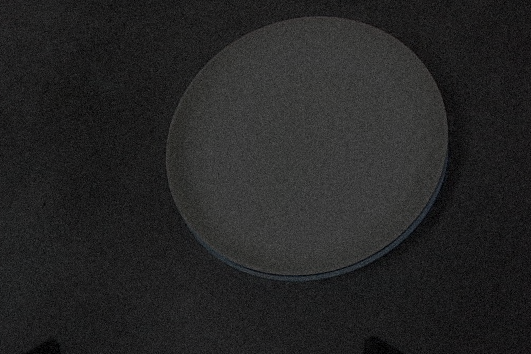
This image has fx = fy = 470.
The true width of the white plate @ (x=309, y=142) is 21.0 cm.
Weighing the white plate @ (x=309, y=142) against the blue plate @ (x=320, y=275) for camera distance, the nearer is the blue plate.
